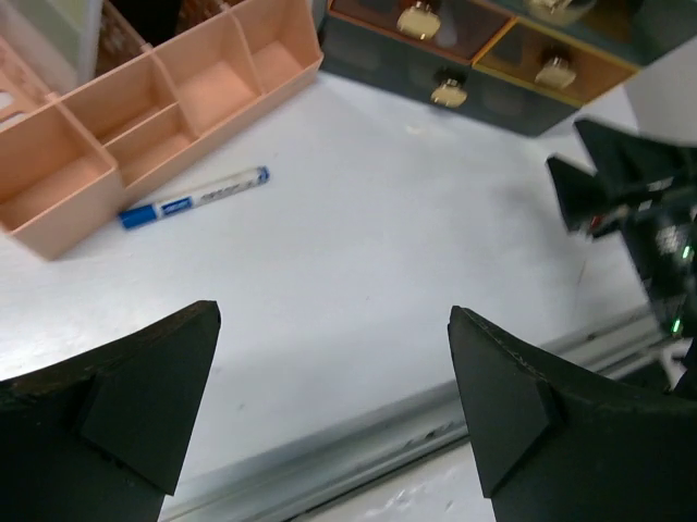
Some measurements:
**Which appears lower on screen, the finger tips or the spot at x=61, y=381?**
The spot at x=61, y=381

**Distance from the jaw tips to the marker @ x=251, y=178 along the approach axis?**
0.249 metres

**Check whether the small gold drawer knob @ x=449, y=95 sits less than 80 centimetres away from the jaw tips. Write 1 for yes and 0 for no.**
1

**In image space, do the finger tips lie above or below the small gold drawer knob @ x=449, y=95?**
Below

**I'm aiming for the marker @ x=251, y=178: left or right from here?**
Left

